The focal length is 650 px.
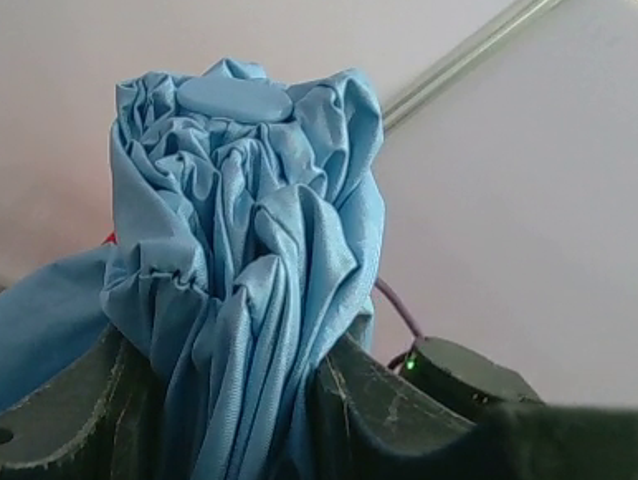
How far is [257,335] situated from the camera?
97 millimetres

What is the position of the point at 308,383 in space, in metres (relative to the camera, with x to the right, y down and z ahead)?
(-0.002, 0.022, 0.102)

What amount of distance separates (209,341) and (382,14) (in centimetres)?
84.6

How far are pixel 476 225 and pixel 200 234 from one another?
86.1 centimetres

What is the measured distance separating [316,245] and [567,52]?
3.205 feet

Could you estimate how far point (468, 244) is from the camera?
0.926m

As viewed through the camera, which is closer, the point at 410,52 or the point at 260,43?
the point at 260,43

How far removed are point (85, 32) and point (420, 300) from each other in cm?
55.4

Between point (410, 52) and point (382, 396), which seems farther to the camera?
point (410, 52)

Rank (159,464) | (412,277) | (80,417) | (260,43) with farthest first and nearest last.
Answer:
1. (412,277)
2. (260,43)
3. (159,464)
4. (80,417)

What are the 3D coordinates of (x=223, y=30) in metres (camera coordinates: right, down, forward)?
(-0.112, -0.246, 0.756)

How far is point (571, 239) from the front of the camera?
881mm

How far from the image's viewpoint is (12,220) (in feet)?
2.598

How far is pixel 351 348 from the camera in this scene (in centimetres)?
11.4

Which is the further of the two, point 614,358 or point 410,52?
point 410,52

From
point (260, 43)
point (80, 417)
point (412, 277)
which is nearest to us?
point (80, 417)

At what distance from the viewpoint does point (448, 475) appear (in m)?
0.046

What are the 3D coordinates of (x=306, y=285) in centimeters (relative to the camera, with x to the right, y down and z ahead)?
(-0.2, 0.7, 10.4)

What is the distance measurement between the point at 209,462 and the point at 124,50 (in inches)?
27.06

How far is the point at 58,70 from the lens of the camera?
67.4 cm

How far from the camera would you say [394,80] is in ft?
3.247

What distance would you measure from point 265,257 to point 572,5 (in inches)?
40.70

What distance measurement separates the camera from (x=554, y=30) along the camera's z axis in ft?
3.259
